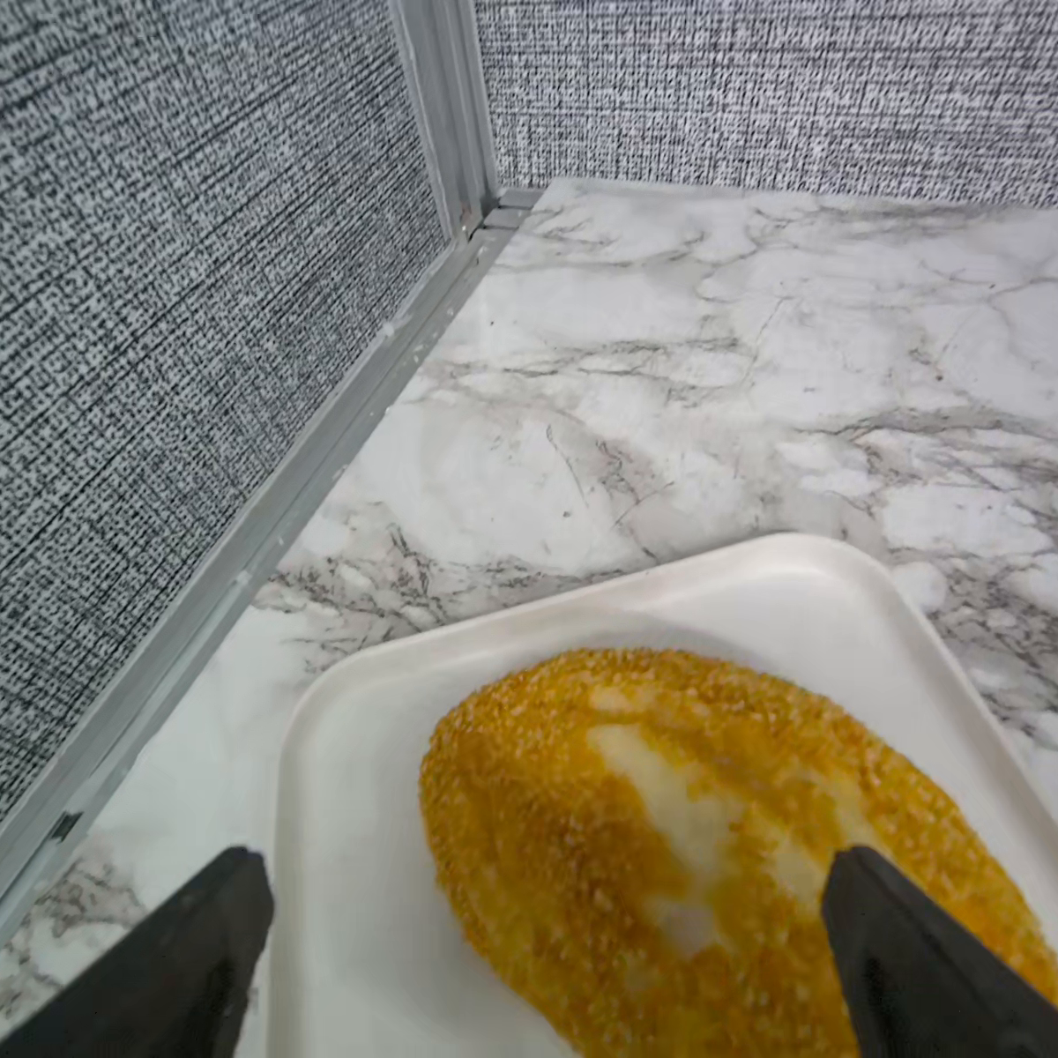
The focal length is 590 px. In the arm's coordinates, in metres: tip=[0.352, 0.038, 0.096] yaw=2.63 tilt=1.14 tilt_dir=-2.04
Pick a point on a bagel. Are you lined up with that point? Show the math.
Bagel: at (584, 805)
Going straight down, the gripper lands at: (551, 912)
Gap right in the image ≈ 0.008 m
Gap up in the image ≈ 0.018 m
Image right, in the arm's axes = (cos(yaw), sin(yaw)) = (cos(2.63), sin(2.63)) = (-0.872, 0.490)
Image up, in the arm's axes = (-sin(yaw), cos(yaw)) = (-0.490, -0.872)
Move = gap right * image right + gap up * image up = 0.008 * (-0.872, 0.490) + 0.018 * (-0.490, -0.872) = (-0.016, -0.012) m
Target = tip + move = (0.352, 0.038) + (-0.016, -0.012) = (0.336, 0.026) m
Distance to move = sqrt((-0.016)^2 + (-0.012)^2) = 0.02000 m
Lined up (within 0.02 m)? 0.02000 >= 0.02, so no
